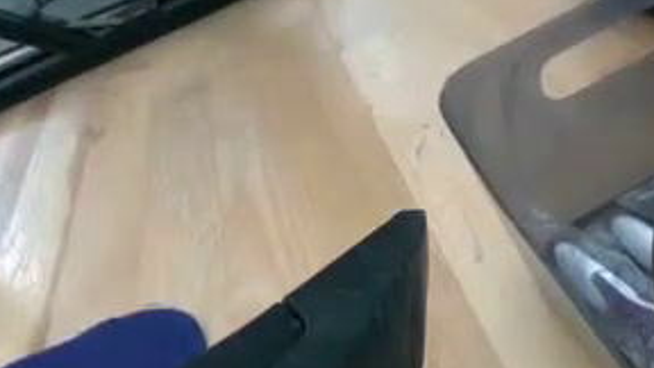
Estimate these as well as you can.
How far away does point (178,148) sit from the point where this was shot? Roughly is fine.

Close to 49 cm.

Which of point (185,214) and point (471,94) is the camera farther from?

Point (185,214) is further away.

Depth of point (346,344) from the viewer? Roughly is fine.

7 cm, roughly.

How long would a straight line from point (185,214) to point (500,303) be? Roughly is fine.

Roughly 21 cm.

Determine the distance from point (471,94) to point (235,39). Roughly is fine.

Best guess: 40 cm.

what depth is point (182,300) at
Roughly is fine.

36 cm or so.

